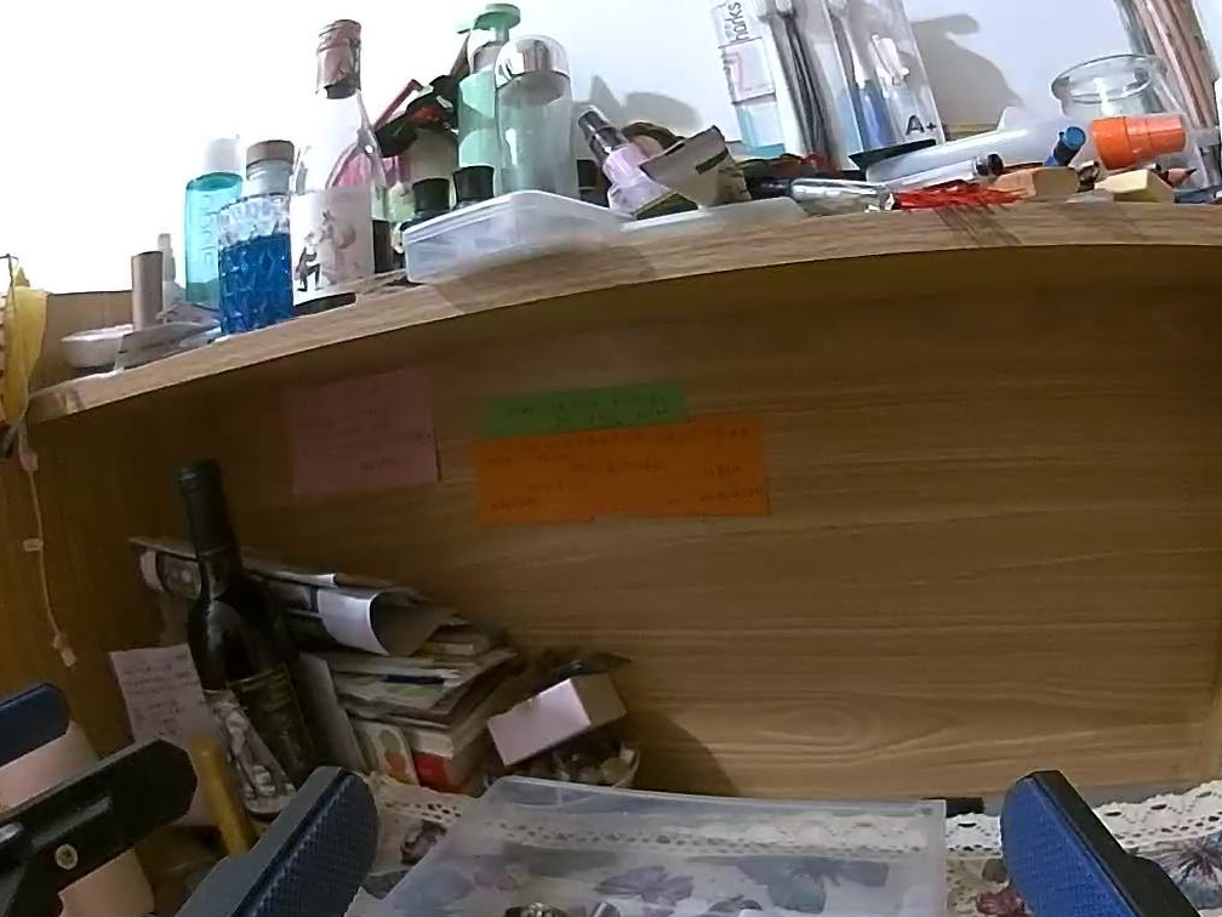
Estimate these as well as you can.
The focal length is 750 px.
Query: How far should the wine bottle at (244, 656) move left/right, up/down and forward/back, in the camera's frame, to reach where the orange note at (708, 465) is? In cm, please. Positive means left and up and forward. Return JSON.
Result: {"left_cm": -27.7, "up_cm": 11.9, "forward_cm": 8.9}
Query: The gripper's maximum opening is 3 cm. Is the orange note too wide to go between the fingers? Return JSON.
Result: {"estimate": true}
